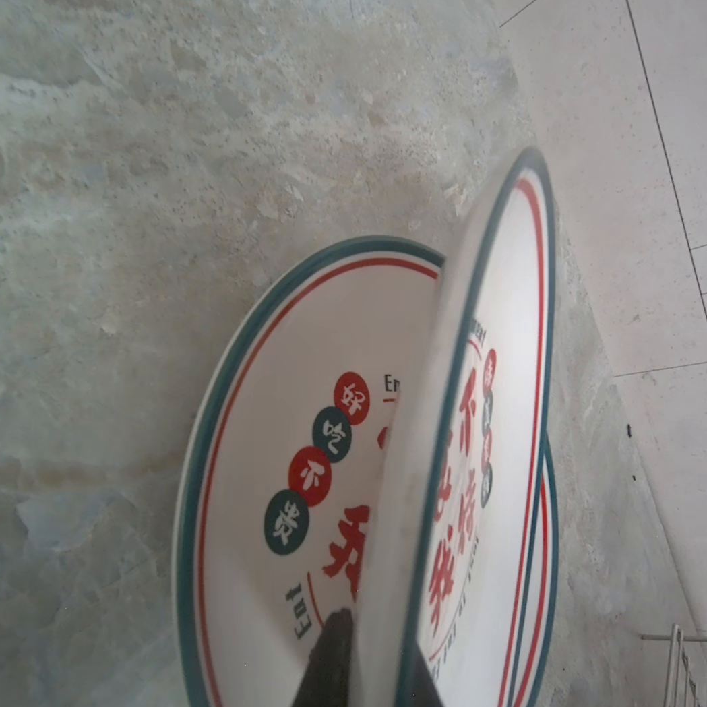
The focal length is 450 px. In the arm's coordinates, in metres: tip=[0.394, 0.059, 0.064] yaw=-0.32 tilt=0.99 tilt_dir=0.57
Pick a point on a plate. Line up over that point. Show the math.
Plate: at (282, 474)
Spot straight below the gripper: (222, 596)
Error right in the picture ≈ 0.002 m
Error up in the picture ≈ 0.032 m
Picture right, in the arm's axes = (cos(yaw), sin(yaw)) = (cos(-0.32), sin(-0.32)) = (0.949, -0.315)
Picture up, in the arm's axes = (-sin(yaw), cos(yaw)) = (0.315, 0.949)
Move = error right × picture right + error up × picture up = 0.002 × (0.949, -0.315) + 0.032 × (0.315, 0.949) = (0.012, 0.030) m
Target = tip + move = (0.394, 0.059) + (0.012, 0.030) = (0.406, 0.089) m
Length of the move = √(0.012² + 0.030²) = 0.032 m
Lined up to begin with (within 0.02 m)? 0.032 ≥ 0.02, so no
